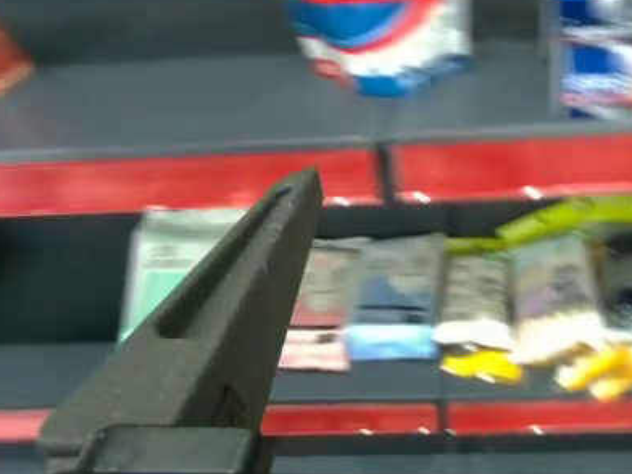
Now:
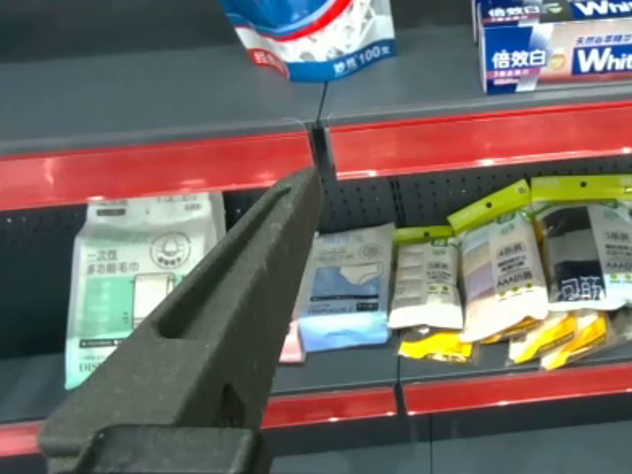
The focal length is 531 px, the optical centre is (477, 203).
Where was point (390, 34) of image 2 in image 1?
[465, 49]
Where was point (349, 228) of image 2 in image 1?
[397, 235]
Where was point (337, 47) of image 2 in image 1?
[407, 62]
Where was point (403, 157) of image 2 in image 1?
[468, 179]
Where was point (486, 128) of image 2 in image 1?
[555, 153]
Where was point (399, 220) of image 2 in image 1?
[449, 229]
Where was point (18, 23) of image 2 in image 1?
[98, 24]
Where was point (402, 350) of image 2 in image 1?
[447, 366]
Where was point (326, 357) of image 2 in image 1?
[371, 367]
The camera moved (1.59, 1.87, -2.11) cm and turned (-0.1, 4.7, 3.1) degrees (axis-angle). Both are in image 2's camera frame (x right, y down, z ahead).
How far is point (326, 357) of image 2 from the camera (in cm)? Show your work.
Same point in image 1: (371, 367)
Lens distortion: small
Without the rotation = (371, 367) rotated by (0.1, -4.7, -3.1) degrees = (334, 376)
Disparity in y = 376 - 357 = 19 px
Pixels from centre = 376 - 203 = 173 px
Depth = (focal length * move down - pixels from centre * move ahead) / disparity = (531 * 1.87 - 173 * (-2.11)) / 19 = (992.97 - (-365.03)) / 19 = 1358 / 19 = 71.5 cm
